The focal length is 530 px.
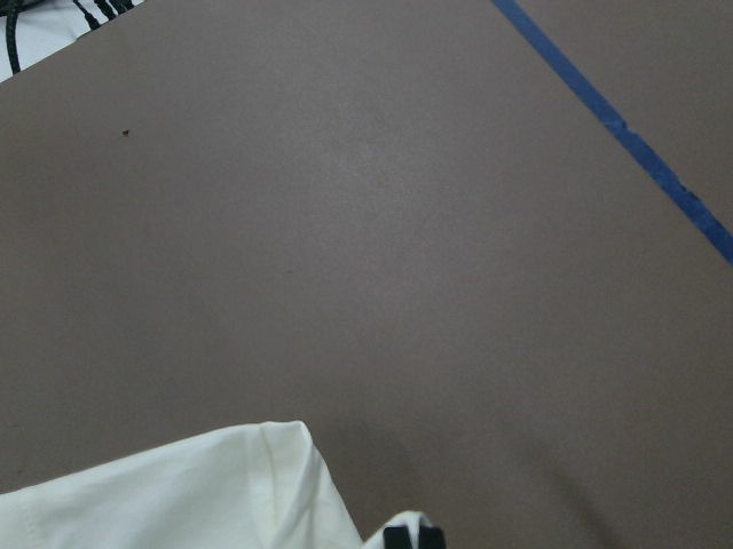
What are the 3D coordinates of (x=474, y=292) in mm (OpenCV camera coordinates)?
(49, 9, 244)

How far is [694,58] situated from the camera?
270mm

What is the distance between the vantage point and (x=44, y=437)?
0.798ft

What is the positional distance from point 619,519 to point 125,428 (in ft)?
0.70

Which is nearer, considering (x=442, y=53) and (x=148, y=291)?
(x=148, y=291)

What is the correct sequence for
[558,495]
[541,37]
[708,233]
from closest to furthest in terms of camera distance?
[558,495]
[708,233]
[541,37]

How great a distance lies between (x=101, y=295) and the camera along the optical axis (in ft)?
0.86

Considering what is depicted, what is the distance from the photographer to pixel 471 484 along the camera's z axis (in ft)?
0.71

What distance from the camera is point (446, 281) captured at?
0.25m

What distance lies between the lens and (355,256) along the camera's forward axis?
0.26m

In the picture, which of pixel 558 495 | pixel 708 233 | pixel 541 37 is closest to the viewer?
pixel 558 495

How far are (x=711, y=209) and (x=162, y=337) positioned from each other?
26.4 centimetres

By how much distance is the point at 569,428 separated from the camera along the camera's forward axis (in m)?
0.22

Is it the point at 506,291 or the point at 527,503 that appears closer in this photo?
the point at 527,503

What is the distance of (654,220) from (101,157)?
28.5cm

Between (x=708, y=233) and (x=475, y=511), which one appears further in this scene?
(x=708, y=233)

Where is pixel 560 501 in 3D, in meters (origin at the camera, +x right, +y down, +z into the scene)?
(0.077, 0.092, 0.213)

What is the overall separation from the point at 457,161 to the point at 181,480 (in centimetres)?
19.6

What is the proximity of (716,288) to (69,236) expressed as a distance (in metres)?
0.31

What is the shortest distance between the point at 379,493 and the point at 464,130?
0.18m

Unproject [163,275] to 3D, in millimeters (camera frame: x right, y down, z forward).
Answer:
(-102, 1, 263)

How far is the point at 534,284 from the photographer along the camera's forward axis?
0.795ft

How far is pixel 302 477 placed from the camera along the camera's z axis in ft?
0.72
